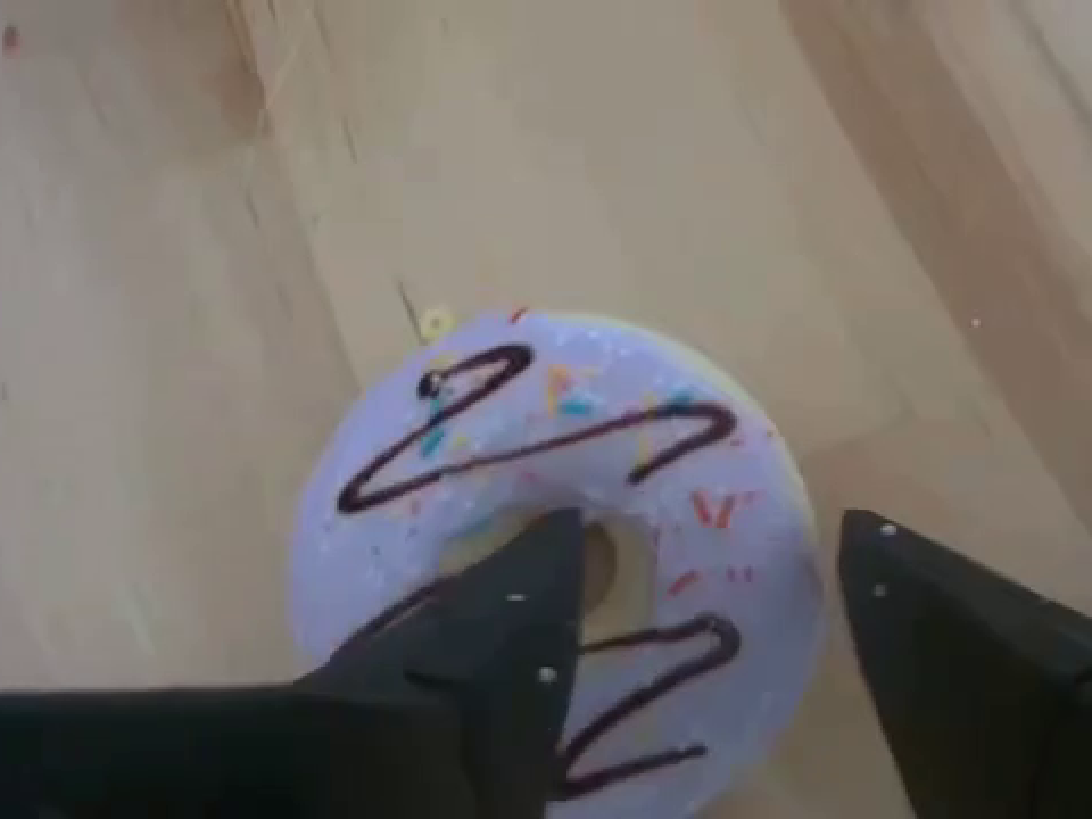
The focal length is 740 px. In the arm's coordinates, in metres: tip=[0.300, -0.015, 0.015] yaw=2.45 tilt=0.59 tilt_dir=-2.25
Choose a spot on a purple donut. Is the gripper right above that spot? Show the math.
Purple donut: at (715, 547)
Spot straight below the gripper: (724, 541)
Gap right in the picture ≈ -0.001 m
Gap up in the picture ≈ -0.001 m
Picture right, in the arm's axes = (cos(yaw), sin(yaw)) = (cos(2.45), sin(2.45)) = (-0.770, 0.638)
Picture up, in the arm's axes = (-sin(yaw), cos(yaw)) = (-0.638, -0.770)
Move = gap right × picture right + gap up × picture up = -0.001 × (-0.770, 0.638) + (-0.001) × (-0.638, -0.770) = (0.001, 0.000) m
Goal = tip + move = (0.300, -0.015) + (0.001, 0.000) = (0.301, -0.015) m
Length of the move = √(0.001² + 0.000²) = 0.001 m
Lined up (within 0.02 m)? 0.001 < 0.02, so yes
